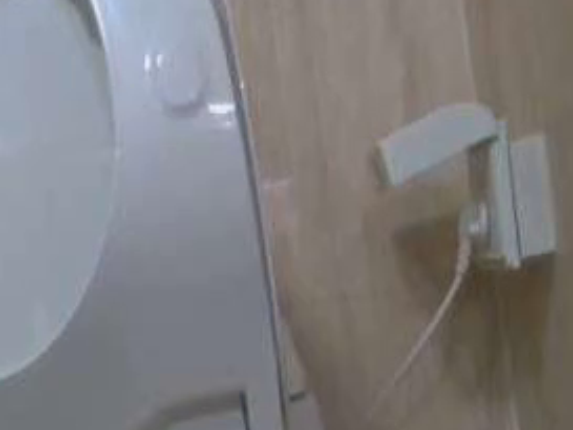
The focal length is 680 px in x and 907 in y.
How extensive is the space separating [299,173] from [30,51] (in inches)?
14.02

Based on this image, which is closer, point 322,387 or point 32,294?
point 32,294

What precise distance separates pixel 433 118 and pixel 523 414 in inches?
10.70

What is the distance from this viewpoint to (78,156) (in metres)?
0.519

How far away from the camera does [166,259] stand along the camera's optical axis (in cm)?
41.7

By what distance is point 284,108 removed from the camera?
81.7 centimetres

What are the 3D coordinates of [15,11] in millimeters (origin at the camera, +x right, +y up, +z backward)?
(-224, 126, -546)

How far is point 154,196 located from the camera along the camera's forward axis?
1.391 ft

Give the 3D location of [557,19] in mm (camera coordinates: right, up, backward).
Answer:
(240, 130, -662)

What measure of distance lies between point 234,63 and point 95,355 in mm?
166

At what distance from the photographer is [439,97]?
0.823m

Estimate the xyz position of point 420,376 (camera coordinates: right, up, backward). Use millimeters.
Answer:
(146, -135, -770)

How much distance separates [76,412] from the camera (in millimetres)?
423

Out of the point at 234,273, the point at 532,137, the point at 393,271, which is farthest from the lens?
the point at 393,271

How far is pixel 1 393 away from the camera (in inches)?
16.46

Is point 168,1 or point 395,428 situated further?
point 395,428

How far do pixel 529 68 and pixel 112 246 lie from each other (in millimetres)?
474

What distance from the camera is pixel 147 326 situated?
41.4 centimetres

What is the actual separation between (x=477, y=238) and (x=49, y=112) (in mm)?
437

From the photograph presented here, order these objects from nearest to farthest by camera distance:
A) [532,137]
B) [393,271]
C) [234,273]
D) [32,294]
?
[234,273]
[32,294]
[532,137]
[393,271]

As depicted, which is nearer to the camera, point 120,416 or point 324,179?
point 120,416

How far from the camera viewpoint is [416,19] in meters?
0.834

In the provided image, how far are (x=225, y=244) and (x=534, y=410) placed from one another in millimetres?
474
